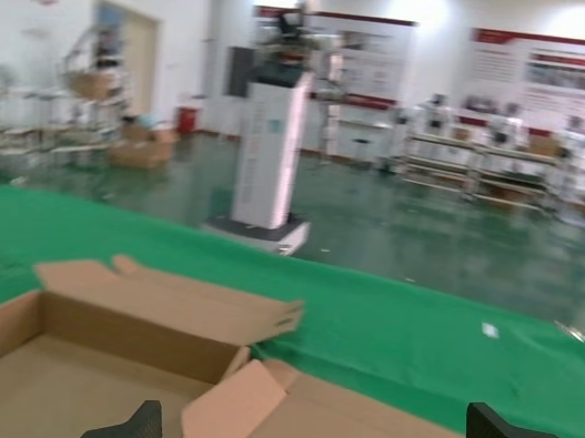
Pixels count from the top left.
### For the spot at pixel 440,167 and the spot at pixel 292,318, whose distance to the camera is larger?
the spot at pixel 440,167

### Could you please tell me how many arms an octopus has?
An octopus has eight arms.

### closer to camera: the spot at pixel 419,296 or the point @ 56,352?
the point @ 56,352

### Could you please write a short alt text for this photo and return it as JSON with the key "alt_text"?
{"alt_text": "A slightly blurry view of an open cardboard box on a green-covered surface, with a tall white machine and cluttered shelves in the room behind."}

### Camera distance of the spot at pixel 516,40, in feet?
19 ft

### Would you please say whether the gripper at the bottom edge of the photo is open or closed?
The gripper is open, with its two dark fingers set well apart.

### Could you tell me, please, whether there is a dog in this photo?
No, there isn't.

### Estimate how far from the lens the spot at pixel 132,87 is. I need it in feet.
20 ft

